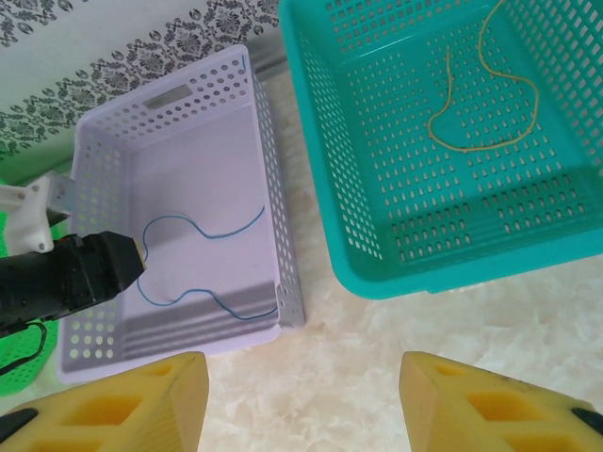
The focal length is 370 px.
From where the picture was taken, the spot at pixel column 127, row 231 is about 50 centimeters away.
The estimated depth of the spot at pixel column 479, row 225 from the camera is 35 centimeters.
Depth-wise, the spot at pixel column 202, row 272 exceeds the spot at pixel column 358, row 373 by 9 centimeters.
